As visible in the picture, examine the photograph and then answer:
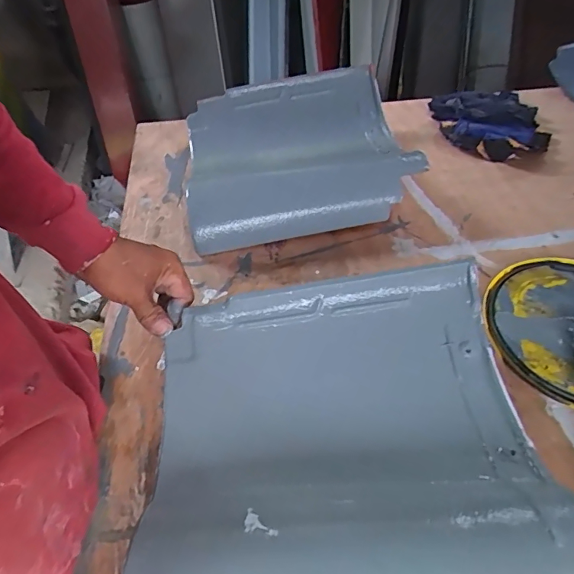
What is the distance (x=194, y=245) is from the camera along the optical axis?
58.3 centimetres

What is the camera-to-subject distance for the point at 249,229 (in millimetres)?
584

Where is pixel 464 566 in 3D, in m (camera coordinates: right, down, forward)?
(0.114, 0.179, 0.291)

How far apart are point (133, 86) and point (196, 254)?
160.2cm

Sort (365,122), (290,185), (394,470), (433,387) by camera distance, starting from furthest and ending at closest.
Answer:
(365,122) → (290,185) → (433,387) → (394,470)

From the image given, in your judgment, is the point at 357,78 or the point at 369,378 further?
the point at 357,78

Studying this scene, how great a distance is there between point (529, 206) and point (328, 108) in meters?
0.328

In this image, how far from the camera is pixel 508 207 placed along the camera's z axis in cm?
62.5

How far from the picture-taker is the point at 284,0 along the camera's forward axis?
1597 millimetres

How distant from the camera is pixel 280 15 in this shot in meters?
1.624

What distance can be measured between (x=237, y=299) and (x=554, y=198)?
482mm

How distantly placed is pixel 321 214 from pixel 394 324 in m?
0.203

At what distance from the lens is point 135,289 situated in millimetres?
433

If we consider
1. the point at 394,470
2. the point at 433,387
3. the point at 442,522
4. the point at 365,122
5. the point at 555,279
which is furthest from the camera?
the point at 365,122

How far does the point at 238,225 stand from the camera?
1.919ft

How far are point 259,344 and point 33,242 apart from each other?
227 mm

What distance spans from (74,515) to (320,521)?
185mm

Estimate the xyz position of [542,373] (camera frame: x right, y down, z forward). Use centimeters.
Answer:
(25.1, 8.5, 44.4)

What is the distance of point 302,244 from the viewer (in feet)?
1.925

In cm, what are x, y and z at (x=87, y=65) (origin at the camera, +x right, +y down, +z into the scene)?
(-82.5, -91.8, 187.4)

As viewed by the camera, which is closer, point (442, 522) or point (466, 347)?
point (442, 522)

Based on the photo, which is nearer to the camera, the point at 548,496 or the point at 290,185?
the point at 548,496

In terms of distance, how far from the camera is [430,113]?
0.782m
